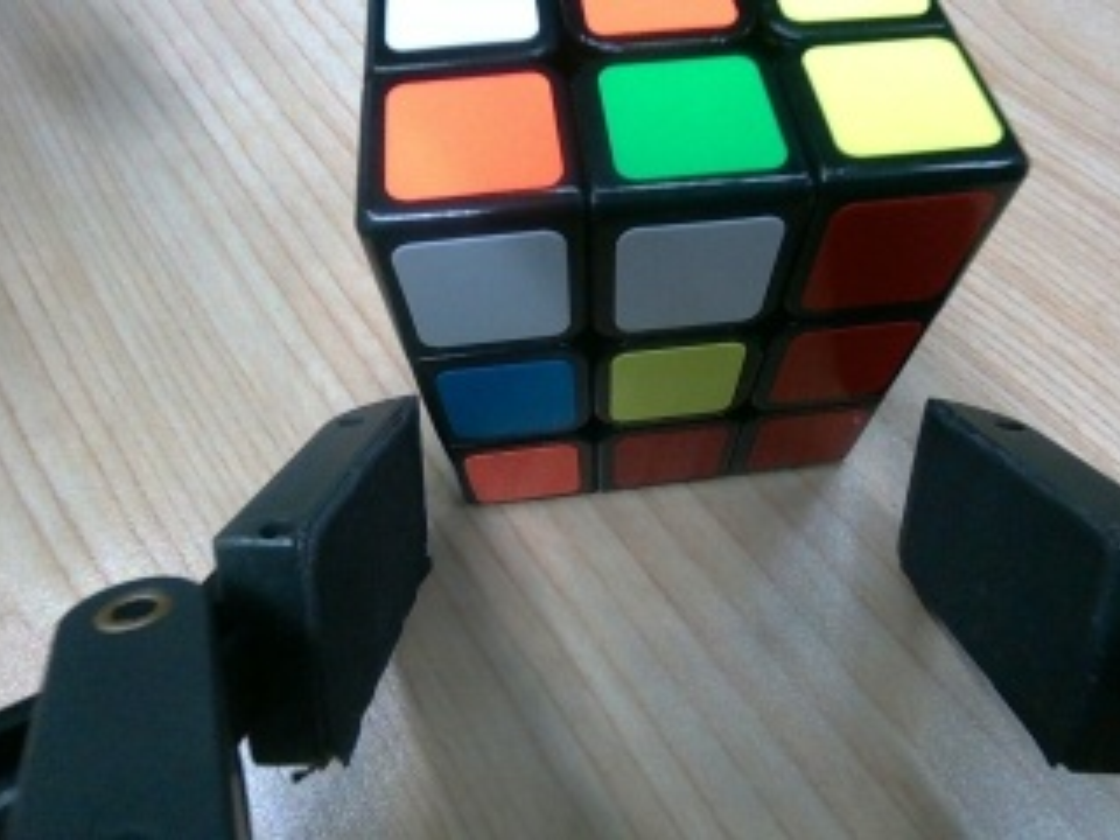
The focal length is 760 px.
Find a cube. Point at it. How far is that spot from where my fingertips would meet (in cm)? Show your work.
Where the fingertips would meet: pixel (650, 463), depth ≈ 11.2 cm
Cube: pixel (687, 187), depth ≈ 5.4 cm
Forward = object depth - fingertip depth = 5.4 - 11.2 = -5.8 cm
Right of the fingertips ≈ -0.2 cm
Down from the fingertips ≈ -2.3 cm
Straight-line distance = √(forward² + right² + down²) = √((-5.8)² + (-0.2)² + (-2.3)²) = 6.2 cm
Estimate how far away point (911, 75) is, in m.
0.059
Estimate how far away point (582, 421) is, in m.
0.080
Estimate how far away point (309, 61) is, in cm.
15.6
